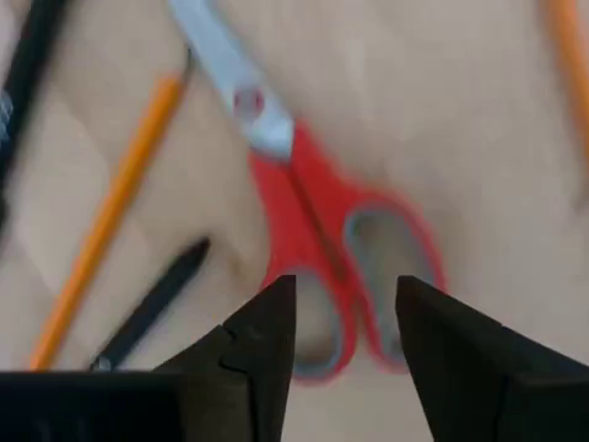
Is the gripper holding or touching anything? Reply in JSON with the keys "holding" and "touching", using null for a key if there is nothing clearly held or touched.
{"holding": null, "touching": null}
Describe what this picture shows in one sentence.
A blurry view from above shows red-handled scissors on a pale surface with orange and black pencil- or pen-like objects around them, and a black gripper's two fingers at the bottom.
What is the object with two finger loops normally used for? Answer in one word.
Cutting
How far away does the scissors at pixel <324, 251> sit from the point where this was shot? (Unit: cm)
approximately 14.5 cm
